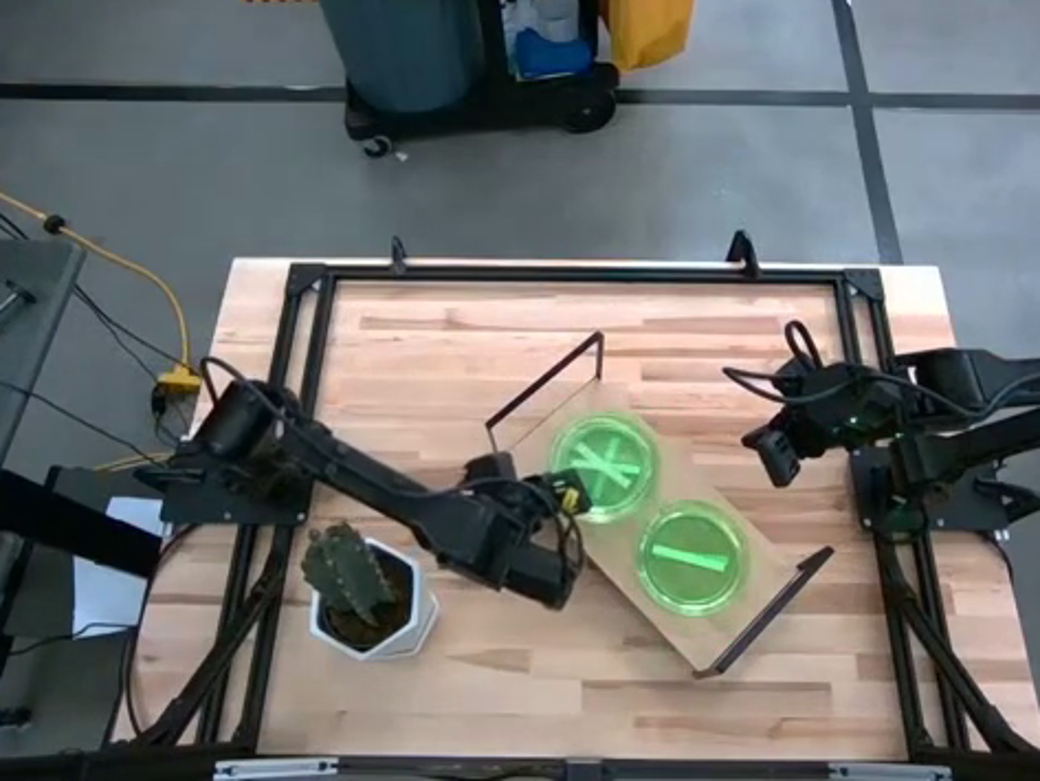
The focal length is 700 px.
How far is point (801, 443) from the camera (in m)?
0.785
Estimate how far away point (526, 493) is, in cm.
83.9
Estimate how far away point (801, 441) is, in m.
0.786
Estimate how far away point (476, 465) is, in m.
0.838
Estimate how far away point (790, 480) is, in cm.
74.8
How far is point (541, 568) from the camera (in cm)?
73.3
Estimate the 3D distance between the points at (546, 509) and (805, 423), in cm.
32.0
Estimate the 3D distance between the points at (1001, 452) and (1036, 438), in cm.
4.1
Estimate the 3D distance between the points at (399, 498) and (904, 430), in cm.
51.5
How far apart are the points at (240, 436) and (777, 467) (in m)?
0.544
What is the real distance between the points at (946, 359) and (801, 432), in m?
0.169
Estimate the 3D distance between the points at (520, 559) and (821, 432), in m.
0.357
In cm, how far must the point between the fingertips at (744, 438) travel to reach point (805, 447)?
9.1
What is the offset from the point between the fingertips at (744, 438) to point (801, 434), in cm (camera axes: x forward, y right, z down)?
-8.8, 4.3, -1.2
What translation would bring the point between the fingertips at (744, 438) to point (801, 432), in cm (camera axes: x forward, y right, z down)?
-8.8, 4.2, -1.4
